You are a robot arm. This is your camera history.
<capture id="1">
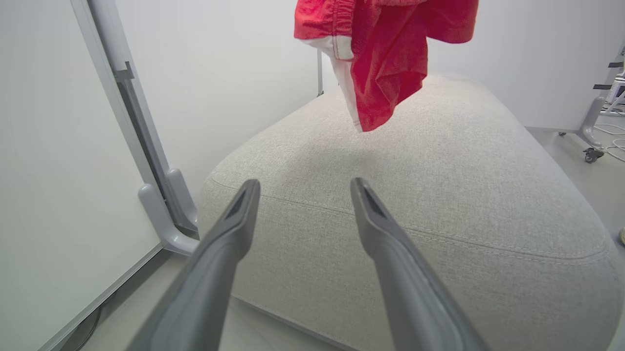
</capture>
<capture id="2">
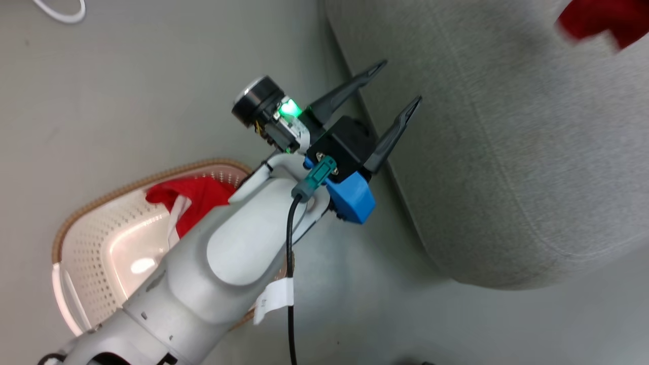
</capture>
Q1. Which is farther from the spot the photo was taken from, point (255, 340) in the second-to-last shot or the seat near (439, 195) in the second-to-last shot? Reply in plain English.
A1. The farther one is point (255, 340) in the second-to-last shot.

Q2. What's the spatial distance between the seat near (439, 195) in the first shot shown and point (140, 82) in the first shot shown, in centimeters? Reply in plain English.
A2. Just about 60.6 centimeters.

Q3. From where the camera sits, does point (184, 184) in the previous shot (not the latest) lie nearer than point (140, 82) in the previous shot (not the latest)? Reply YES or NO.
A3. NO

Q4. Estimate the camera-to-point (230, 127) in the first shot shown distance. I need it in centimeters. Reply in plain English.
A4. That's 78.3 centimeters.

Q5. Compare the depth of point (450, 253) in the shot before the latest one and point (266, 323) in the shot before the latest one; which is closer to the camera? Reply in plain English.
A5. Point (450, 253) in the shot before the latest one.

